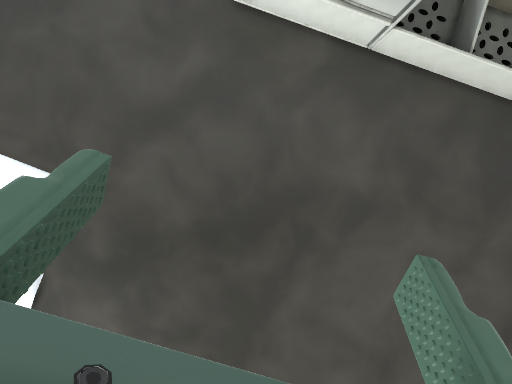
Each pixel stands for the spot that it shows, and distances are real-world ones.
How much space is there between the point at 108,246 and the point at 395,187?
0.204 metres

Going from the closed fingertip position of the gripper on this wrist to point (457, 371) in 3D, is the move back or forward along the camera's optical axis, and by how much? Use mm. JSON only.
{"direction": "back", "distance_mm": 41}

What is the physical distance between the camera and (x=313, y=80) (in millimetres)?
301

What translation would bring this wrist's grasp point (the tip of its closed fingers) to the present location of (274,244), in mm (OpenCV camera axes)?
(12, 23, 147)

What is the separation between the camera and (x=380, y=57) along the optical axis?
0.998 ft

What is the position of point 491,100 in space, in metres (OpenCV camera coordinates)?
(0.171, -0.067, 0.311)

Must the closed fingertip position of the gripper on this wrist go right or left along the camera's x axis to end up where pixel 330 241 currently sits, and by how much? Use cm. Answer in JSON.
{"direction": "right", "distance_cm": 5.1}

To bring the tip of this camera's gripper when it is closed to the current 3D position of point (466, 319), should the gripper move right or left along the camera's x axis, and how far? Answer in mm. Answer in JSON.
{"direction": "right", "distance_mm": 58}

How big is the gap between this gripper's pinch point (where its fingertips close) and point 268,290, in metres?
0.157

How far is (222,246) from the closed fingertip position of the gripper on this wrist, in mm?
148

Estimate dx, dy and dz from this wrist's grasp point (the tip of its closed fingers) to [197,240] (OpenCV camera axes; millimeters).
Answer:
(-42, 20, 142)

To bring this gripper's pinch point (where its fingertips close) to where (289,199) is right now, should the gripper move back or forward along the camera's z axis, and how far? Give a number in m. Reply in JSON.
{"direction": "forward", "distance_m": 0.147}

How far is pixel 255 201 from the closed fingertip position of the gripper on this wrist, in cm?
14.6

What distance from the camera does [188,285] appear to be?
29.4 cm

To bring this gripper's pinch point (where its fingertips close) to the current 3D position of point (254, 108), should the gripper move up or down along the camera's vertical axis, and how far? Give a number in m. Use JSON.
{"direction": "up", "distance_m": 0.071}

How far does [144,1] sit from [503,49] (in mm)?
256

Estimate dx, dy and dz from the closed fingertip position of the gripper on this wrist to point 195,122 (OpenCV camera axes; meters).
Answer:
(-0.043, -0.061, 0.142)

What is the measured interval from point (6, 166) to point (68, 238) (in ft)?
0.645

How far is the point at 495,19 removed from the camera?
307 millimetres

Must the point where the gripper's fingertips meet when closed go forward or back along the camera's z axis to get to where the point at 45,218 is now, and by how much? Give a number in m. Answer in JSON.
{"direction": "back", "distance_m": 0.048}
